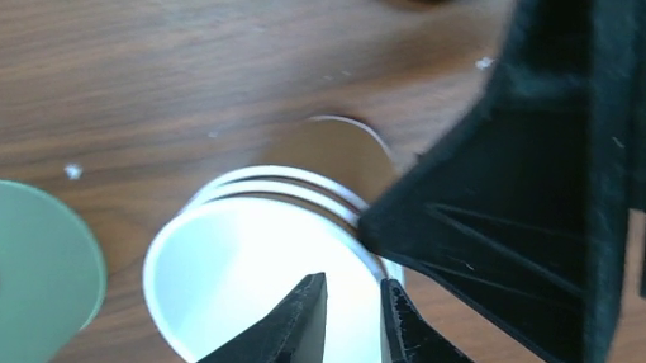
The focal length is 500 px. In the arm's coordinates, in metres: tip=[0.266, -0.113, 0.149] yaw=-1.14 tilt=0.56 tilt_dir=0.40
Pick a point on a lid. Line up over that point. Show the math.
Lid: pixel (34, 260)
Where the gripper would land: (356, 178)
Gap right in the image ~ -0.155 m
Gap up in the image ~ -0.030 m
Image right, in the arm's axes = (cos(yaw), sin(yaw)) = (cos(-1.14), sin(-1.14)) = (0.418, -0.909)
Image up, in the arm's axes = (-sin(yaw), cos(yaw)) = (0.909, 0.418)
Move = gap right * image right + gap up * image up = -0.155 * (0.418, -0.909) + (-0.030) * (0.909, 0.418) = (-0.092, 0.128) m
Goal = tip + move = (0.266, -0.113) + (-0.092, 0.128) = (0.174, 0.015) m
Distance to move = sqrt((-0.092)**2 + 0.128**2) = 0.158 m
Lined up to begin with (within 0.02 m)? 0.158 >= 0.02, so no
